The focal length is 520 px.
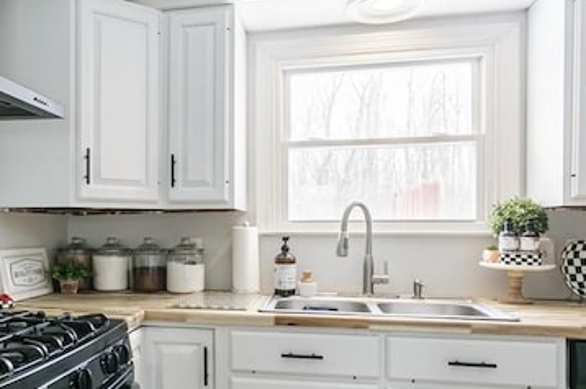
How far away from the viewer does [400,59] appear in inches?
105

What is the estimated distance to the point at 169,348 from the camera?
1.88m

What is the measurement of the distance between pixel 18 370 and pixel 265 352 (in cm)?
101

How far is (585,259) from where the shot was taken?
94.3 inches

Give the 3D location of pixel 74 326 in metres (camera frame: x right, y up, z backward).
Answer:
(-0.63, -0.38, -1.42)

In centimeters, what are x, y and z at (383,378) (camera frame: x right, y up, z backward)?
(30, -64, -183)

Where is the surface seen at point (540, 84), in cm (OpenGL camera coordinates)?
(103, 46, -246)

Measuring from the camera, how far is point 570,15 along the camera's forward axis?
2.25 meters

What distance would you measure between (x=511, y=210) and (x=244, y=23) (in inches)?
57.5

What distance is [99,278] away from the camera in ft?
7.85

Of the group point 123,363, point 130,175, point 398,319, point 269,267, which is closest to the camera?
point 123,363

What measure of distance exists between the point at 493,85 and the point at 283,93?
38.1 inches

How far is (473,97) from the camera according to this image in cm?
267

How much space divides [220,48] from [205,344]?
4.16ft

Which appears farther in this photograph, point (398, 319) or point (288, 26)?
point (288, 26)

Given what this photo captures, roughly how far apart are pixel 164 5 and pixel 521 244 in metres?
1.84

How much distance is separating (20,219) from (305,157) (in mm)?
1407

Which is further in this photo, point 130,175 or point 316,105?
point 316,105

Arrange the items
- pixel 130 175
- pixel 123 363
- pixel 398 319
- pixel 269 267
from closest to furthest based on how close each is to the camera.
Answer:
1. pixel 123 363
2. pixel 398 319
3. pixel 130 175
4. pixel 269 267

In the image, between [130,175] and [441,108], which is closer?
[130,175]

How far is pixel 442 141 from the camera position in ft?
8.71

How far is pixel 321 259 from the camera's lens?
259 cm

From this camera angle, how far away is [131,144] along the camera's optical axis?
2200 millimetres
